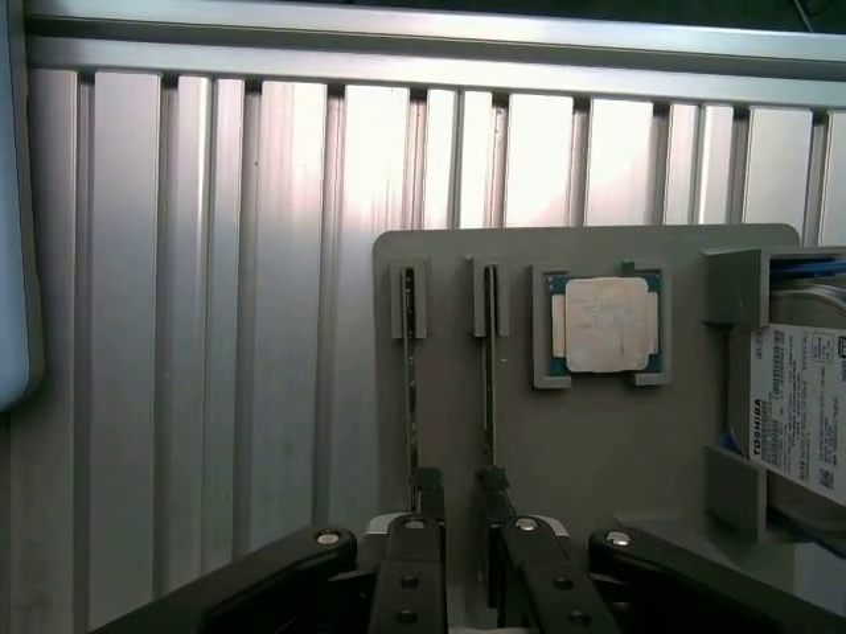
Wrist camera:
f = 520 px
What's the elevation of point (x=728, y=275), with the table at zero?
25 millimeters
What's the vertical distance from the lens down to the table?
256 millimeters
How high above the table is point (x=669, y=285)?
20 millimeters
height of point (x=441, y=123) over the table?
0 millimeters
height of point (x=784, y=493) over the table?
53 millimeters
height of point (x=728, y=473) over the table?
25 millimeters
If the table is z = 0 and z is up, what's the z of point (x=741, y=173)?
0 millimeters
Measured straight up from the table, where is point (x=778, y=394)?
49 millimeters
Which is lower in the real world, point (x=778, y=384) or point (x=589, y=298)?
point (x=589, y=298)
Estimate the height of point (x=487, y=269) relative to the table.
33 millimeters
